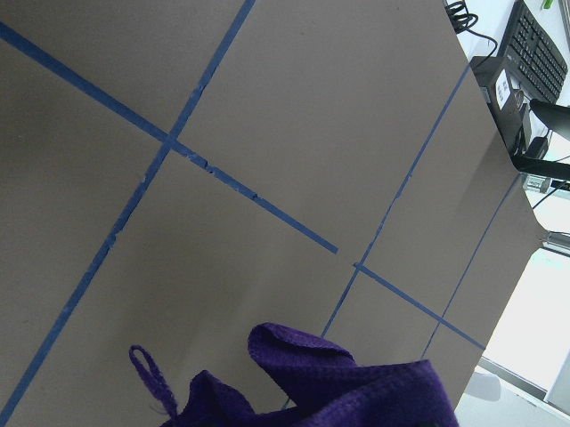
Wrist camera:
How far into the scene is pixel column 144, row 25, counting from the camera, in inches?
Around 14.1 inches.
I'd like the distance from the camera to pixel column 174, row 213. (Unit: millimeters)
Around 429 millimeters.
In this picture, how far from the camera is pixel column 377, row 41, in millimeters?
Around 548 millimeters.
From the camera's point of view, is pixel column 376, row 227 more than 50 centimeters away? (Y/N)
Y.
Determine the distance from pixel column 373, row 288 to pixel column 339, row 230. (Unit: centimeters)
Around 16.9 centimeters.
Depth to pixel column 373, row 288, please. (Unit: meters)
Around 0.725 meters.
